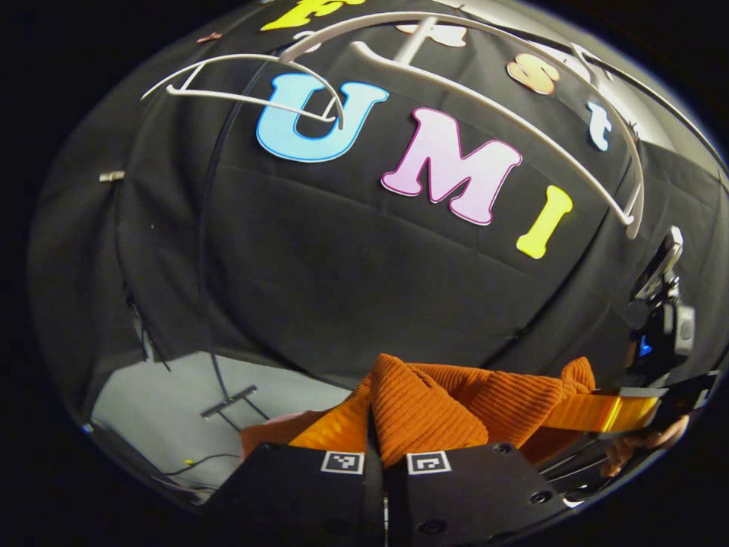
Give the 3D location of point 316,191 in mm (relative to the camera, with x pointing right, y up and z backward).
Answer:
(-131, 247, -603)

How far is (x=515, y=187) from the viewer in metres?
0.589

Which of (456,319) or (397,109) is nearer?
(397,109)

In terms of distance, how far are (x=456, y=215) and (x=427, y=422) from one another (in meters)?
0.650

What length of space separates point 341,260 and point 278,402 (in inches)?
34.15

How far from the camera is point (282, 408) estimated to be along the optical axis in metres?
0.947

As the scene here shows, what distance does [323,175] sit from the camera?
58.1 cm

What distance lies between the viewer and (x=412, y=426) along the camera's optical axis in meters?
0.087

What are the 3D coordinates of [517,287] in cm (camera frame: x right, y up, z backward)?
(55.4, -5.6, -75.6)

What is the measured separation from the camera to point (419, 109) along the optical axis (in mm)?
491

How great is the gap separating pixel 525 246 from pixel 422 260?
369 millimetres

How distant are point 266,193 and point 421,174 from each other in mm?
423

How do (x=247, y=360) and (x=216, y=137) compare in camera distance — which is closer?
(x=216, y=137)

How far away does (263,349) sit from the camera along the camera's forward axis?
3.362 feet

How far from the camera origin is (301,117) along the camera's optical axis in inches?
19.40

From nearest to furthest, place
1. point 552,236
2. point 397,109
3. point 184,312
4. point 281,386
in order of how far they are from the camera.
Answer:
point 397,109 → point 552,236 → point 184,312 → point 281,386

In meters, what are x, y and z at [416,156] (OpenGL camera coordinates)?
(0.129, 0.351, -0.558)

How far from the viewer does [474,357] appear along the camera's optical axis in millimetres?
937

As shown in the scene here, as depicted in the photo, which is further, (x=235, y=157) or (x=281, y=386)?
(x=281, y=386)

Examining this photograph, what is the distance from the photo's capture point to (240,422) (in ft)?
2.639

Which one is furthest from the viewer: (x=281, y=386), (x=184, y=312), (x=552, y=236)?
(x=281, y=386)

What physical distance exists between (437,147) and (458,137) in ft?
0.242

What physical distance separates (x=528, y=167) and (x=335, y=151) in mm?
577
